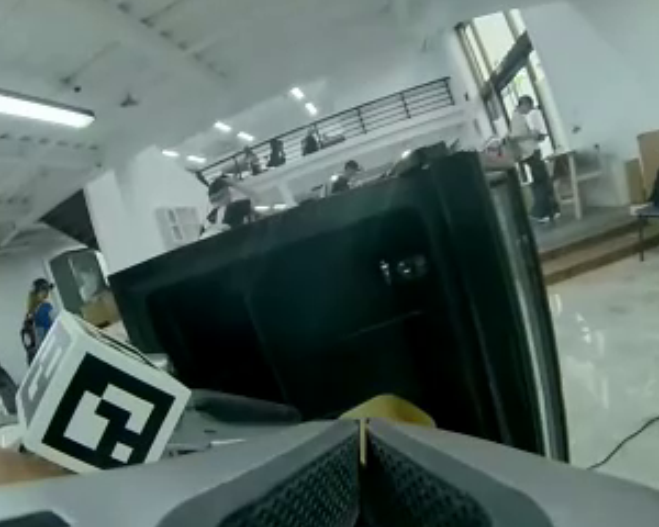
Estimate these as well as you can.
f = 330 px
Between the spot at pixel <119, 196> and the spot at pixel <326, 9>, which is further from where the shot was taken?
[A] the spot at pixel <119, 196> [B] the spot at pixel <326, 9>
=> A
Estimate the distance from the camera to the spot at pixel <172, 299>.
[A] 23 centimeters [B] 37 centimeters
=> B
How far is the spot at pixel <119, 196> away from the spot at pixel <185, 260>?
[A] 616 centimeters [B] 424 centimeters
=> B
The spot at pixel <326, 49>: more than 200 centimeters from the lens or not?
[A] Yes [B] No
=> A
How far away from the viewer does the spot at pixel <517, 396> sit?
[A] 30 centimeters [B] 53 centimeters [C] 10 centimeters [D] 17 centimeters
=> A
